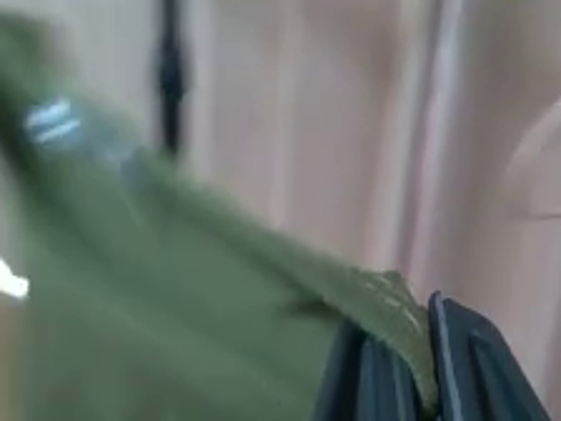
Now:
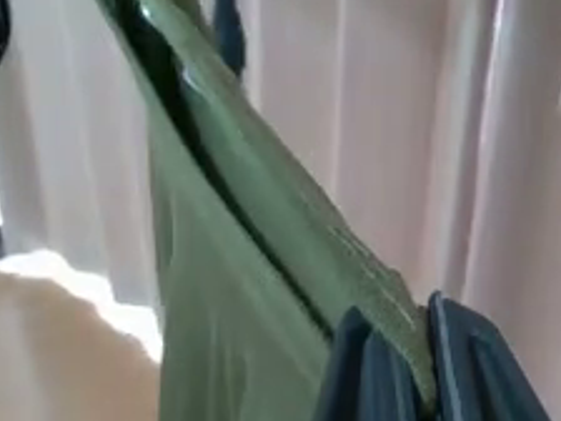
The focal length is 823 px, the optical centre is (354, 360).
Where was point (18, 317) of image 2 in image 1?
out of view
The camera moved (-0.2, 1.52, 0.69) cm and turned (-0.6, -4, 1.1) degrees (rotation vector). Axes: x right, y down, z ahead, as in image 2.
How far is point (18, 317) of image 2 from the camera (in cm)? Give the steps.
In image 1: out of view, so can't triangulate
Depth ≈ 168.4 cm
